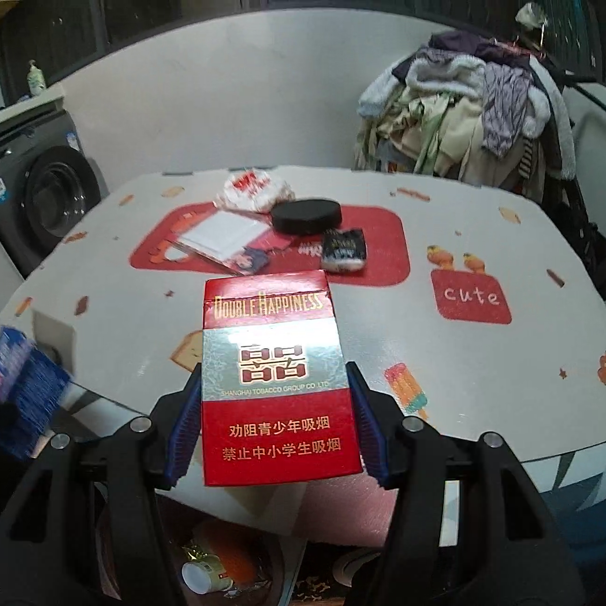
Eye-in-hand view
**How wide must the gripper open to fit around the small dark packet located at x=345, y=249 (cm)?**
Approximately 4.9 cm.

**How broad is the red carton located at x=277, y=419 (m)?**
0.053 m or so.

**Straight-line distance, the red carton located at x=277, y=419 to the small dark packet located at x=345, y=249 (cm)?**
Best guess: 24.3 cm.

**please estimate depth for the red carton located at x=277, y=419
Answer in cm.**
Close to 9.4 cm.

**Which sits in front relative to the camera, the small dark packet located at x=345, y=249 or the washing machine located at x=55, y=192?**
The small dark packet, I think.

